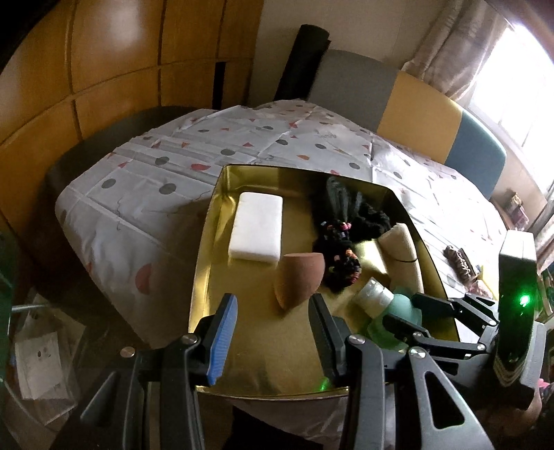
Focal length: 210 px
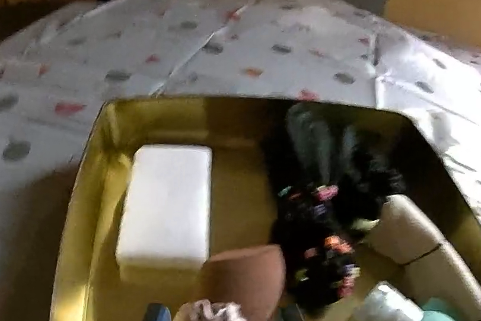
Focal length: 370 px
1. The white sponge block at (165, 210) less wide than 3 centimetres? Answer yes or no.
no
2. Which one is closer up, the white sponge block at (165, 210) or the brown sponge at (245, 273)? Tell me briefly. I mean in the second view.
It looks like the brown sponge is nearer.
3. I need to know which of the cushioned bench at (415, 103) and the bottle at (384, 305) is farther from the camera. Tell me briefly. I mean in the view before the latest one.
The cushioned bench is deeper.
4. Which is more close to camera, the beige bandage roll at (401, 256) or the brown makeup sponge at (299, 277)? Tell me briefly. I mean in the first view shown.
The brown makeup sponge is nearer.
